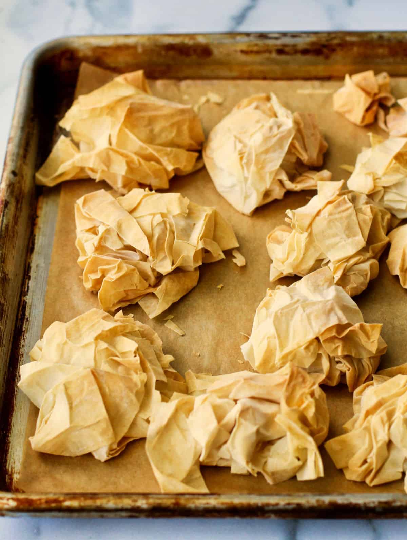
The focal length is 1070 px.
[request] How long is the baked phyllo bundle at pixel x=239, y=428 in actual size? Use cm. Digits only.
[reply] 12
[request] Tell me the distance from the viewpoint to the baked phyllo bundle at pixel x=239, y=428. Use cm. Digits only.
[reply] 69
